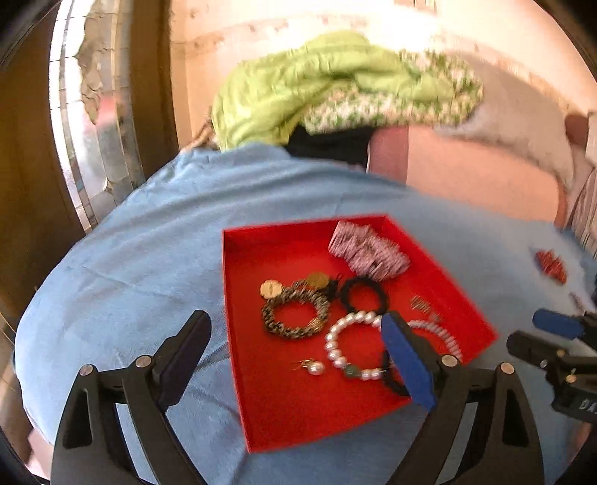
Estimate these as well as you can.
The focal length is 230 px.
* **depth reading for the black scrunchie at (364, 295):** 240 mm
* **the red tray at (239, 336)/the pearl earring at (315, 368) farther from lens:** The red tray
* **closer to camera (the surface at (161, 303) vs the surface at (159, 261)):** The surface at (161, 303)
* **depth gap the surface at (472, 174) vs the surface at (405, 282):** 219 mm
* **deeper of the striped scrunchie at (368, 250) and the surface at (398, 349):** The striped scrunchie at (368, 250)
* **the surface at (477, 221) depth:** 408 mm
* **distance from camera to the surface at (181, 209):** 362 mm
